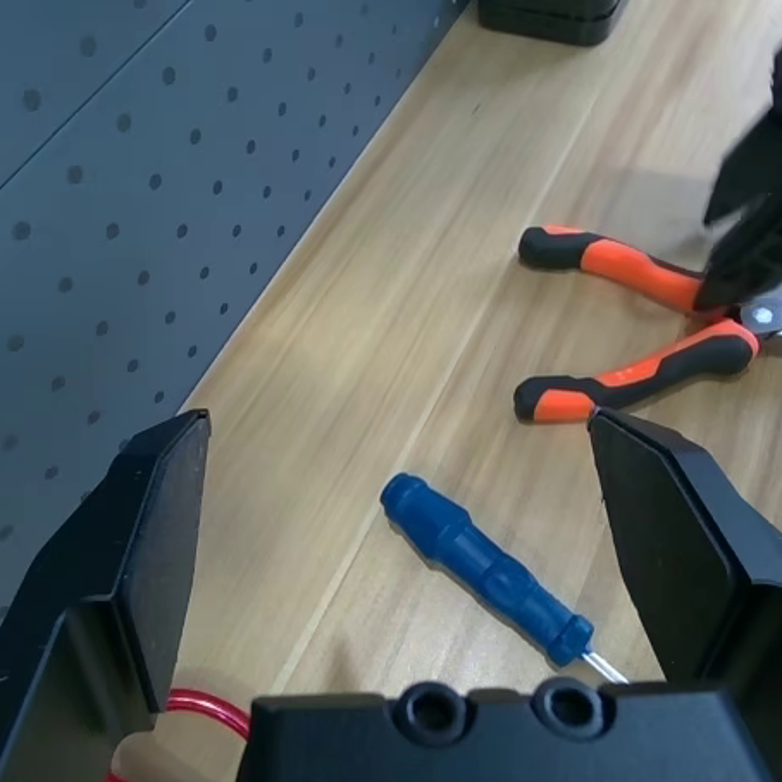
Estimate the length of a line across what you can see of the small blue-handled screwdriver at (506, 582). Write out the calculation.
Physical size ≈ 1.8 cm
Edges: (487, 603), (522, 565)
Size in the image = sqrt((522 - 487)^2 + (603 - 565)^2) = 52 px
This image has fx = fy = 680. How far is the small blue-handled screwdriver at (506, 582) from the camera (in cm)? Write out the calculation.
Distance from the camera = focal length * physical size / size in the image = 680 * 1.8 / 52 = 23.5 cm
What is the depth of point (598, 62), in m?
0.385
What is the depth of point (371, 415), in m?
0.294
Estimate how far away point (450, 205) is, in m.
0.344
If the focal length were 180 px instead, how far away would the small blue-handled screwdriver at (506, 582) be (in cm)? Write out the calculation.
Distance from the camera = focal length * physical size / size in the image = 180 * 1.8 / 52 = 6.2 cm
